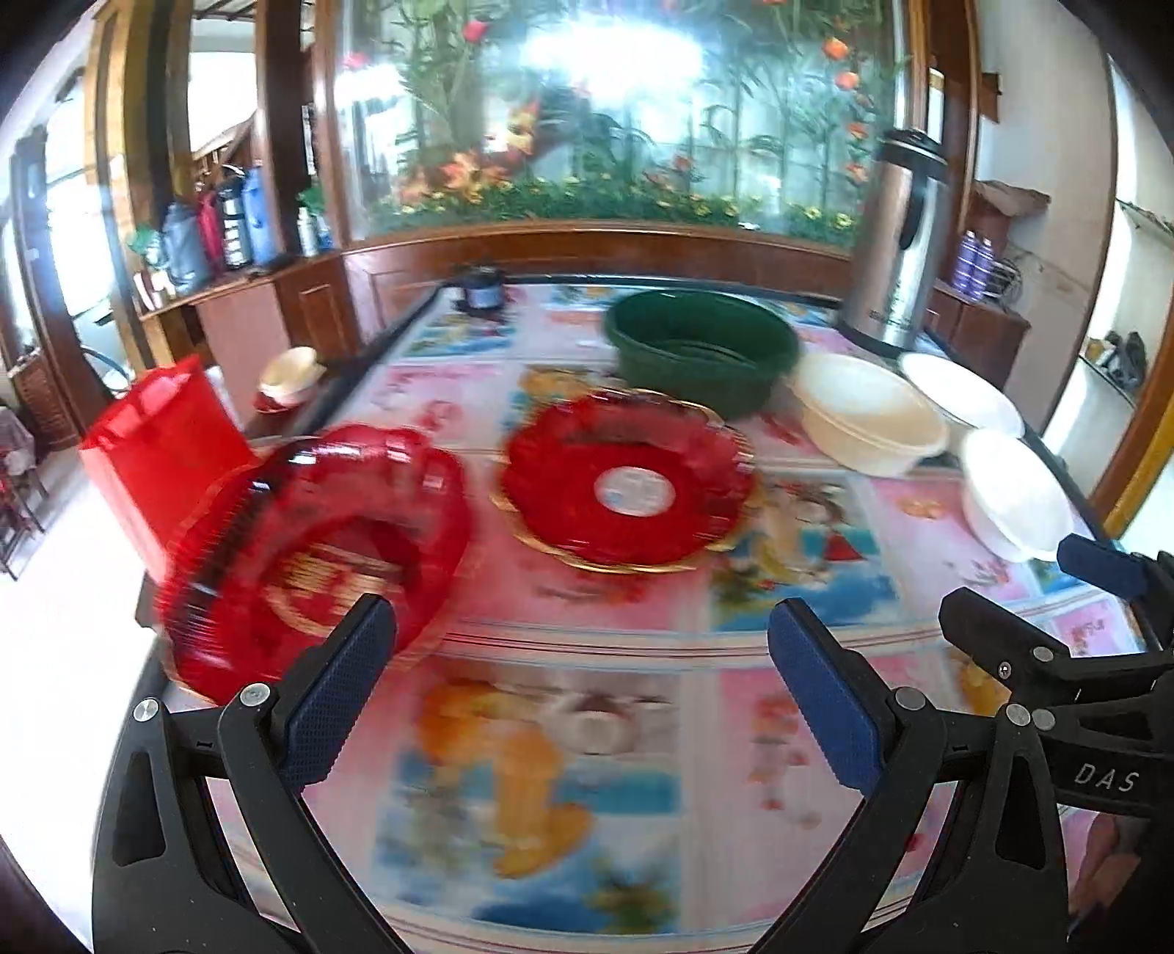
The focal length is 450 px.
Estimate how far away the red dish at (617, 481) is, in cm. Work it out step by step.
Physical span ≈ 14.6 cm
Edge pixels: (507, 459), (745, 505)
Span in pixels = √((745 - 507)² + (505 - 459)²) = 242 px
Depth = focal length × physical span / span in pixels = 450 × 14.6 / 242 = 27.1 cm
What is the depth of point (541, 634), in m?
0.21
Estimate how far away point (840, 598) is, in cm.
22.2
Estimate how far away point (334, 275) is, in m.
1.15
